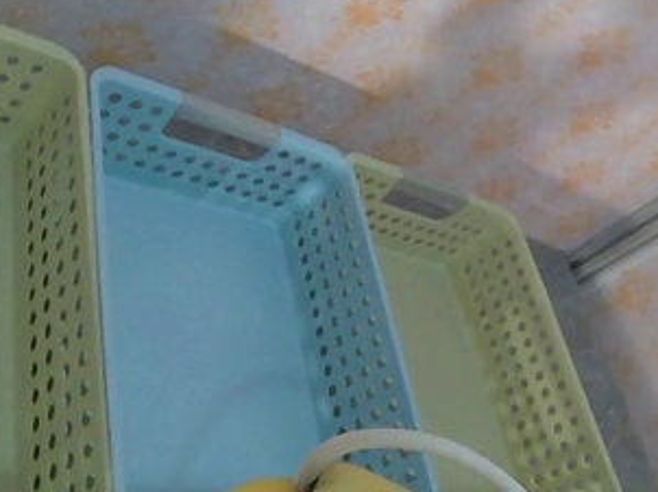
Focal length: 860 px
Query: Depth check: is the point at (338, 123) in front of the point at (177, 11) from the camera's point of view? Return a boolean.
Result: False
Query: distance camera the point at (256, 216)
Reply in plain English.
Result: Looks like 25.5 in.
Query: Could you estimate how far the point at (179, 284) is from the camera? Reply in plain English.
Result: 22.3 in, roughly.
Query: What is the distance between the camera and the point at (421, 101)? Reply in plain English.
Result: Depth: 28.7 in.
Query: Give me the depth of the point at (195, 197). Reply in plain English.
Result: Looks like 24.1 in.
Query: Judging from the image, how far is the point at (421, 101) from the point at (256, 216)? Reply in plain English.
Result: Best guess: 7.4 in.
